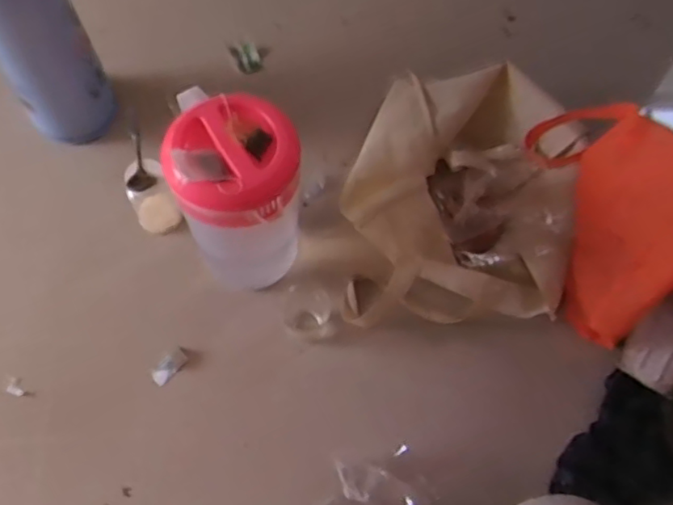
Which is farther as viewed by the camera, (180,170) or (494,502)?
(494,502)

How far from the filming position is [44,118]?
2.975 ft

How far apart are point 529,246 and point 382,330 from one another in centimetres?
23.3

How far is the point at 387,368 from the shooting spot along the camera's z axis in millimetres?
837

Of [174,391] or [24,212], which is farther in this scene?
[24,212]

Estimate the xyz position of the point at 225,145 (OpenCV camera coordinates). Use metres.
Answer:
(-0.124, -0.118, 0.678)

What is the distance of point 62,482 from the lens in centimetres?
76.0

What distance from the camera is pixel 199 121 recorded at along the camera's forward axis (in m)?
0.693

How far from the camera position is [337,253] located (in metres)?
0.892

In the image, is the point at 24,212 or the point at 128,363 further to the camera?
the point at 24,212

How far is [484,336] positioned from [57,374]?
0.593 metres

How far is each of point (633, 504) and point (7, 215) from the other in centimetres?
96.5

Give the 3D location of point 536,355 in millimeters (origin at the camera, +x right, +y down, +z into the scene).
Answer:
(272, 142, 843)

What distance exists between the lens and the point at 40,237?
907mm

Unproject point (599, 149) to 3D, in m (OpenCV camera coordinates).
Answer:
(0.353, -0.138, 0.848)

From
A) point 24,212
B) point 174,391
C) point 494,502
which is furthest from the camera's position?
point 24,212

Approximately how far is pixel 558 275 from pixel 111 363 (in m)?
0.622

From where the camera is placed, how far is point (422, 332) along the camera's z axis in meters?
0.844

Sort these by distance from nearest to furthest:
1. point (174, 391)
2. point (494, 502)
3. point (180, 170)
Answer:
1. point (180, 170)
2. point (494, 502)
3. point (174, 391)

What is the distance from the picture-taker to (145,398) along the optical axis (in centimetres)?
81.3

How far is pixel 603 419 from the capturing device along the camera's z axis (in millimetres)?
797

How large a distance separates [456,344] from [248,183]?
0.378 m

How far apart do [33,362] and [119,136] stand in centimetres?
42.1
